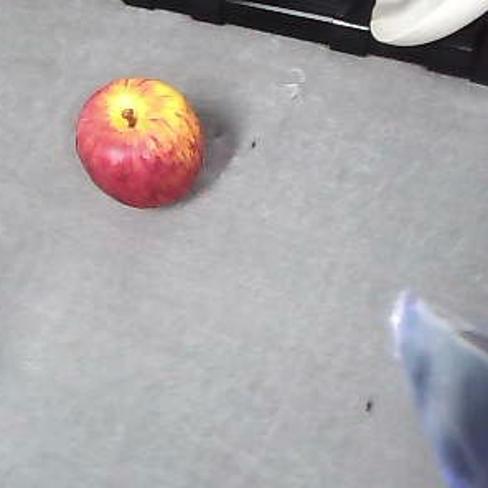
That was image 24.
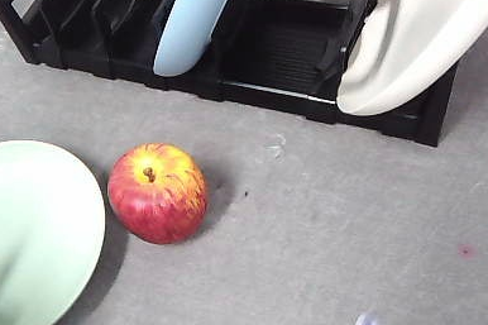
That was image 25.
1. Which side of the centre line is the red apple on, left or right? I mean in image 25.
Left
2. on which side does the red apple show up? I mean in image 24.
Left
